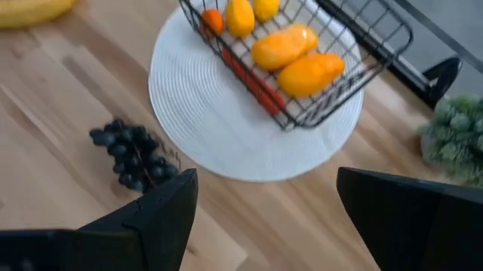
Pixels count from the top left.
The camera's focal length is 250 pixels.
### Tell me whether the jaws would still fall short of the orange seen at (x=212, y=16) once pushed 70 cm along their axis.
no

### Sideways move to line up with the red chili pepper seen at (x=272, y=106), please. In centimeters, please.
right by 3.0 cm

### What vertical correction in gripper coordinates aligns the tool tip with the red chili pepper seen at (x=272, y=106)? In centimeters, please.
down by 3.5 cm

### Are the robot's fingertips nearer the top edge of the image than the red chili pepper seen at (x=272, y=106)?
no

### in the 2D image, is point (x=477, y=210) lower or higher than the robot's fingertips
lower

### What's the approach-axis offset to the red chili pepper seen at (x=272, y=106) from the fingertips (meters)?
0.279 m

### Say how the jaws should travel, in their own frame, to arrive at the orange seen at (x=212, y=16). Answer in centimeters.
left by 6.7 cm, then up by 10.0 cm, then forward by 34.4 cm

